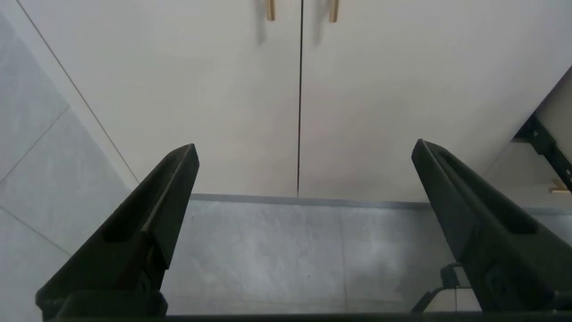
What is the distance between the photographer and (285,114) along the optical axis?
514 millimetres

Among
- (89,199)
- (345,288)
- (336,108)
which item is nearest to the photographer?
(336,108)

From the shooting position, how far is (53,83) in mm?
482

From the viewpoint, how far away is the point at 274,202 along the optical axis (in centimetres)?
82.1

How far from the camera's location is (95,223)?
0.60m

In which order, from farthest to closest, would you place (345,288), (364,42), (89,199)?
(345,288), (89,199), (364,42)

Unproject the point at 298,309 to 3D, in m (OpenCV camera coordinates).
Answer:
(0.030, 0.332, 0.650)

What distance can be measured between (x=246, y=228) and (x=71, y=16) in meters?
0.56

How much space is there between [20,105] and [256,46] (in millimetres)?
367

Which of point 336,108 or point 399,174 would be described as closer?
point 336,108

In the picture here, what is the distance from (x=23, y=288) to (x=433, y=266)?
2.650 feet

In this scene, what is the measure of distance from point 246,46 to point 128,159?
0.38 meters

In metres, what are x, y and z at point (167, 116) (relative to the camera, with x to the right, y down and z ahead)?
(-0.213, -0.081, 0.527)

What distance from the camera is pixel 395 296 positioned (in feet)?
2.14

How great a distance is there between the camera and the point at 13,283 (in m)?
0.44

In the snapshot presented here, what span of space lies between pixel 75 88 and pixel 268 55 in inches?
13.25

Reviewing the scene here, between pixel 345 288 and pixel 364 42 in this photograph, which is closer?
pixel 364 42

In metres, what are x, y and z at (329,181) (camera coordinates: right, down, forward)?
(0.099, 0.043, 0.658)

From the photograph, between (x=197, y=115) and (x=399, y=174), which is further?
(x=399, y=174)

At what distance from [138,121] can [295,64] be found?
0.31 meters

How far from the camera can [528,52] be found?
413 millimetres

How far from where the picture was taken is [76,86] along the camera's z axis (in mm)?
484

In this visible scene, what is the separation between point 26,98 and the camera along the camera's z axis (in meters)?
0.44
